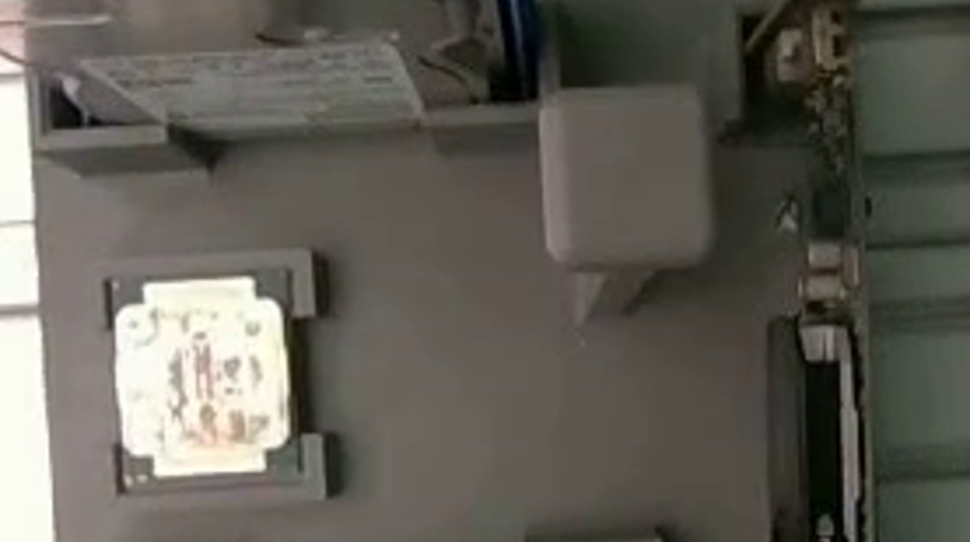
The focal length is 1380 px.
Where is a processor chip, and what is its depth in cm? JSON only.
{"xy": [201, 361], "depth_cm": 34.7}
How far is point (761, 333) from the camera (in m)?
0.36
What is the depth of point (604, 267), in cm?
23.2
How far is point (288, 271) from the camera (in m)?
0.35
